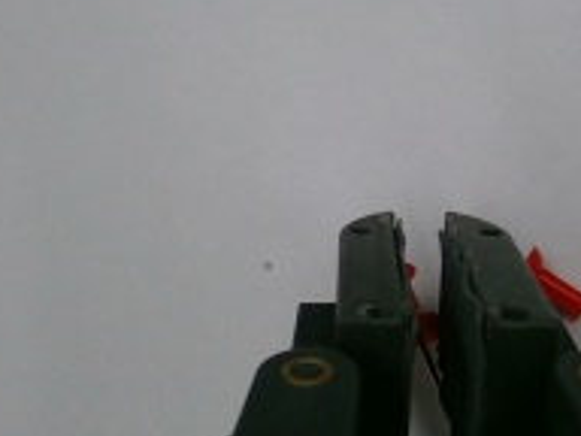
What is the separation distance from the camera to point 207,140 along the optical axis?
0.139 m

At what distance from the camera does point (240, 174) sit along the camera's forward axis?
135 mm

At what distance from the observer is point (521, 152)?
0.123m

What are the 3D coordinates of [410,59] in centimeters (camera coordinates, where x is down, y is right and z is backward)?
(-3.3, 2.5, -13.5)

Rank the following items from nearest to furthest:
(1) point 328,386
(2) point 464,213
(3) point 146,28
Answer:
(1) point 328,386 < (2) point 464,213 < (3) point 146,28

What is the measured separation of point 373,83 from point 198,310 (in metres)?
0.058

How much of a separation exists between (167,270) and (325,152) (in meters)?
0.039

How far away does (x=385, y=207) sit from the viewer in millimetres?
126

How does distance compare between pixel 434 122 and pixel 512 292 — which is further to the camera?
pixel 434 122

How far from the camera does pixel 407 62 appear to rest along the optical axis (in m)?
0.135

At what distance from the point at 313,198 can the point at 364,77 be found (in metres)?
0.028

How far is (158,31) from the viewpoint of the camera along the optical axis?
15.1 centimetres

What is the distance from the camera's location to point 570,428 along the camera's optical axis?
2.44 inches

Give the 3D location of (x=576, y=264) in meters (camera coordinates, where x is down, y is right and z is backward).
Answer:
(0.008, 0.052, -0.114)

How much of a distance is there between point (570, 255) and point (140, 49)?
0.332ft

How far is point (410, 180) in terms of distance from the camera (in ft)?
0.416

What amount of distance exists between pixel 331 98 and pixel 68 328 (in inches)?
2.72

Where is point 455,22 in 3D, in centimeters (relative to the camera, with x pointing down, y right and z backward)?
(-4.1, 3.5, -13.6)

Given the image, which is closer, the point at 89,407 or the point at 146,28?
the point at 89,407

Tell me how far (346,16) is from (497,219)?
0.056m

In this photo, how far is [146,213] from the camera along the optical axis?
136 millimetres

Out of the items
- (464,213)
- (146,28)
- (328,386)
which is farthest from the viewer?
(146,28)

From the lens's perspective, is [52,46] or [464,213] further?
[52,46]
